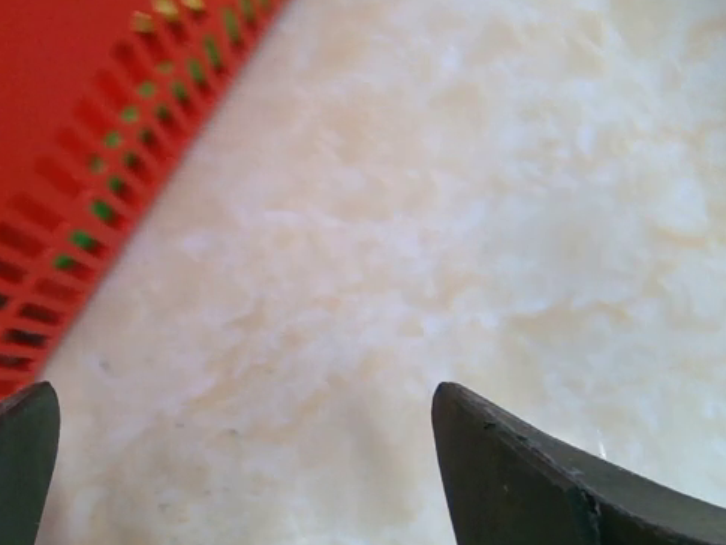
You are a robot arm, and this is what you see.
**the depth at the point at (18, 273) (metres)?**
~0.314 m

**I'm trying to tell which is farther from the camera, the point at (413, 196) or the point at (723, 427).**
The point at (413, 196)

**Can you estimate how far the point at (723, 427) is from the point at (18, 273) (metres)?**
~0.339 m

**The point at (413, 196) from the point at (249, 473), distance (metres)?**
~0.166 m

**How far away does the point at (711, 110) sit from the point where this was shot (metres)?**
~0.347 m

